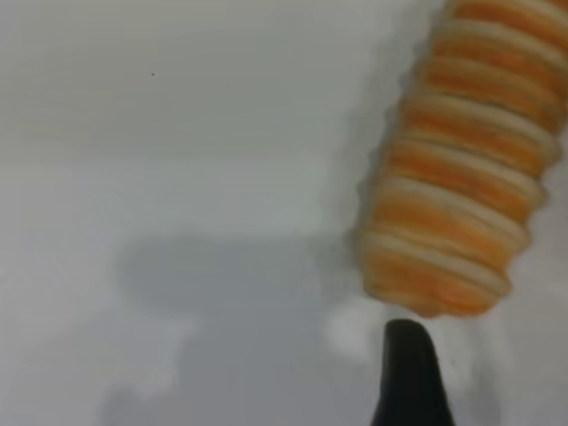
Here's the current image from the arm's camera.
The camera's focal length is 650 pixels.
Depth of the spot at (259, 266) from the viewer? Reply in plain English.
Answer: The distance from the camera to the spot at (259, 266) is 26.8 centimetres.
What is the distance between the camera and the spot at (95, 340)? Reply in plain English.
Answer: The range from the camera to the spot at (95, 340) is 26.0 centimetres.
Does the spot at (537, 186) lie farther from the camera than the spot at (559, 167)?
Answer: no
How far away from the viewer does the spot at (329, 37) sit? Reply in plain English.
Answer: The depth of the spot at (329, 37) is 28.3 centimetres.
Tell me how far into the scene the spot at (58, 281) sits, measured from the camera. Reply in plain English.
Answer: Along the camera's viewing axis, the spot at (58, 281) is 26.2 centimetres out.
